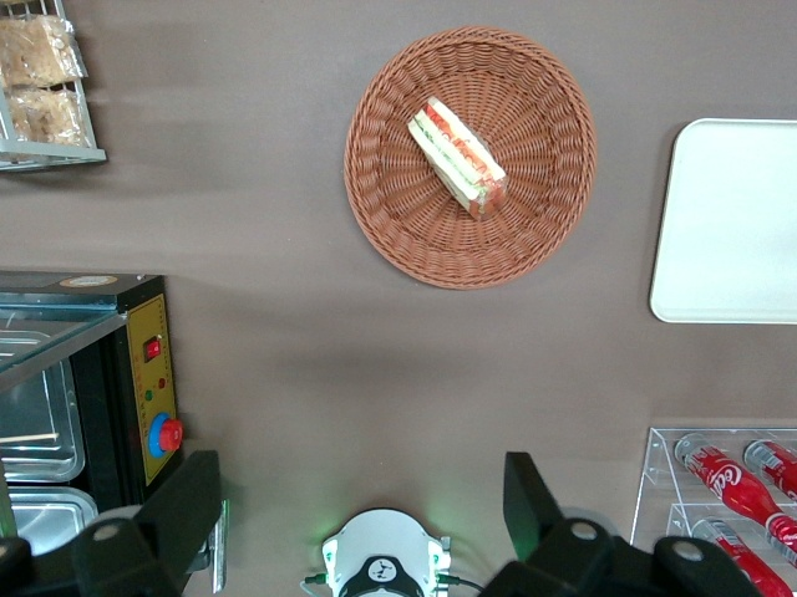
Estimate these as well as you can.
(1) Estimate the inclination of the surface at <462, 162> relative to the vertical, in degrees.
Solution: 47 degrees.
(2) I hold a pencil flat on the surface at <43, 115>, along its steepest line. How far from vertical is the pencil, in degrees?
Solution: 75 degrees.
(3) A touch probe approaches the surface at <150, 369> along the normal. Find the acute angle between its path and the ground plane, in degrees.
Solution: 2 degrees.
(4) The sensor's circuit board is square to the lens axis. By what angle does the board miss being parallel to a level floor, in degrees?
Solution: 15 degrees.
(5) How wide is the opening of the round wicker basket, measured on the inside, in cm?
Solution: 27.4 centimeters.
